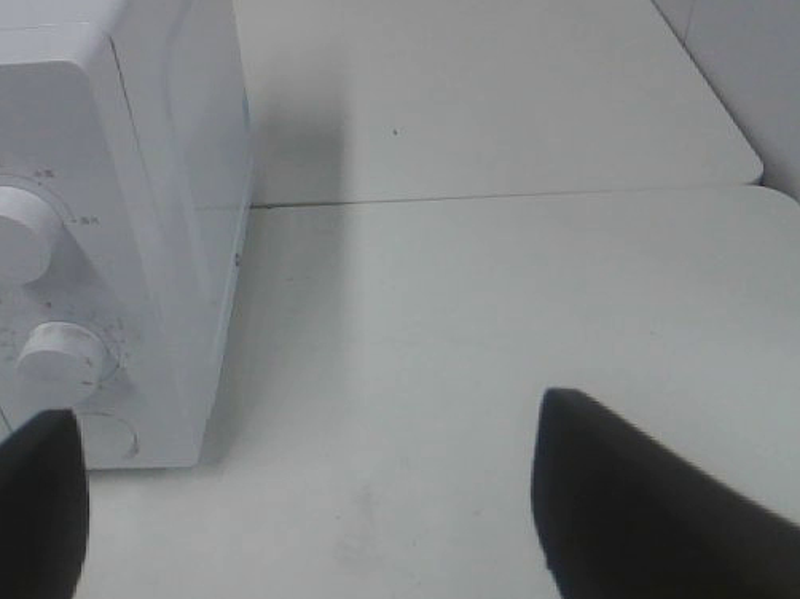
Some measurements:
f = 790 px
If I push the microwave @ (18, 155) from its right side, will it move away from the centre or toward the centre of the photo? Answer: Away from the centre.
To reach the timer knob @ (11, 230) from the image centre, should the gripper move away from or towards the image's left edge? Answer: Towards.
